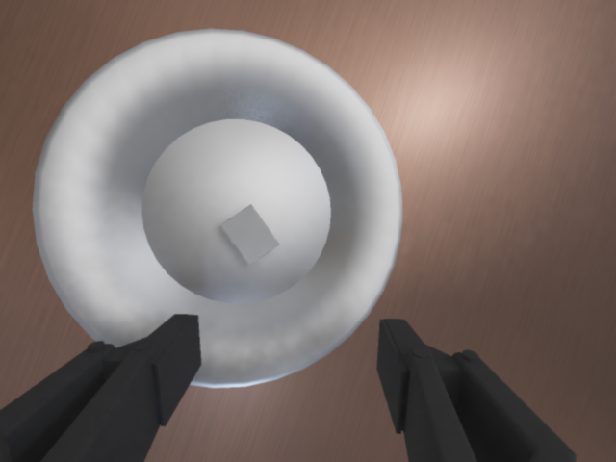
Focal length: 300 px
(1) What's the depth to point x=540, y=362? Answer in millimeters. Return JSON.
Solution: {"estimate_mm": 235}
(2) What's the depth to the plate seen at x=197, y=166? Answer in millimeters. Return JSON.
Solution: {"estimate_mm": 167}
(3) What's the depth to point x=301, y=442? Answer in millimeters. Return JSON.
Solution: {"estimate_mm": 189}
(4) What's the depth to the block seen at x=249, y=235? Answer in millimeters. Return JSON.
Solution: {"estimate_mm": 161}
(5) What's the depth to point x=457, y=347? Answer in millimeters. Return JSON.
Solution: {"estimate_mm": 216}
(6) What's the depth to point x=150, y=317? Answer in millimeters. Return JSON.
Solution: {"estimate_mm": 155}
